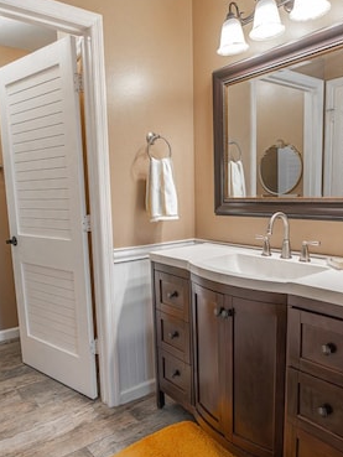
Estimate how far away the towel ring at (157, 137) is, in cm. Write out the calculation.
Opposite edges: (146, 147), (171, 147)
Actual size ~ 15.2 cm
Size in the image = 171 - 146 = 25 px
Focal length ~ 370 px
Depth = focal length * actual size / size in the image = 370 * 15.2 / 25 = 225.0 cm
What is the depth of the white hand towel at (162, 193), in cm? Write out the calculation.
Opposite edges: (159, 158), (163, 221)
Actual size ~ 36.5 cm
Size in the image = sqrt((163 - 159)**2 + (221 - 158)**2) = 63 px
Depth = focal length * actual size / size in the image = 370 * 36.5 / 63 = 214.4 cm
